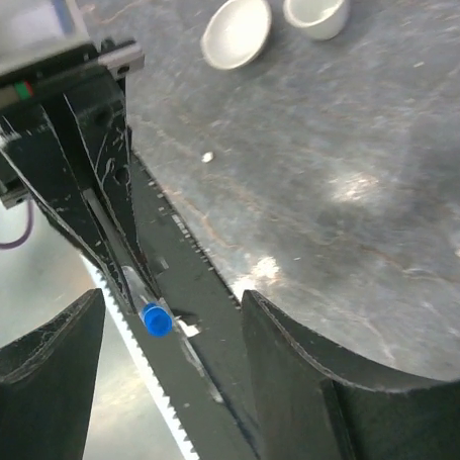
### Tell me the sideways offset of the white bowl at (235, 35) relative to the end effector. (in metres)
0.056 m to the right

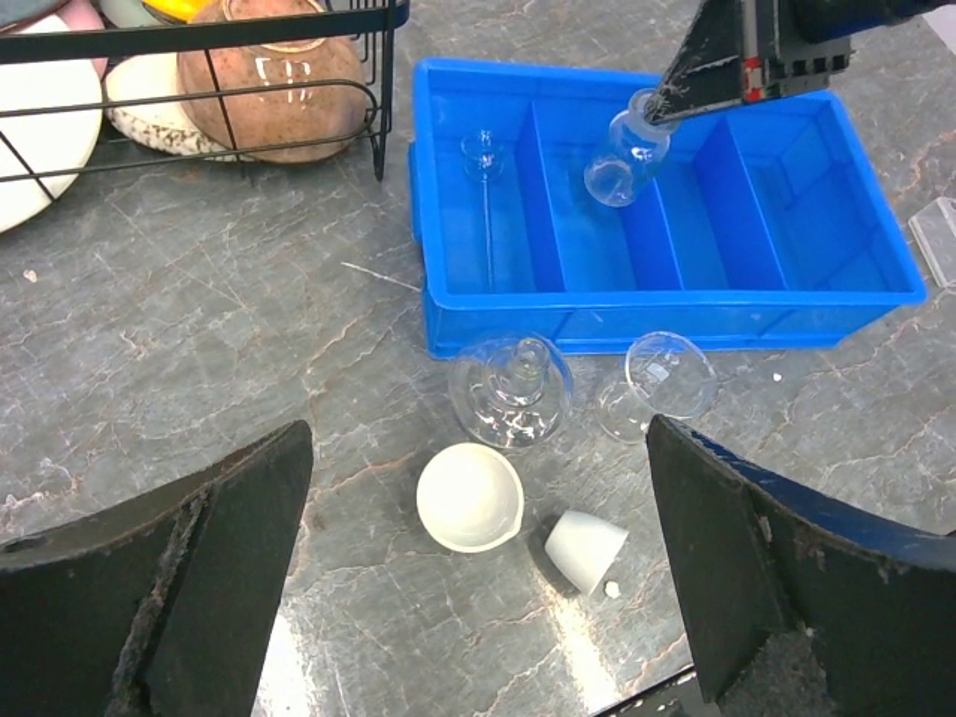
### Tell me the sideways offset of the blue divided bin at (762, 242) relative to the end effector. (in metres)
0.208 m to the right

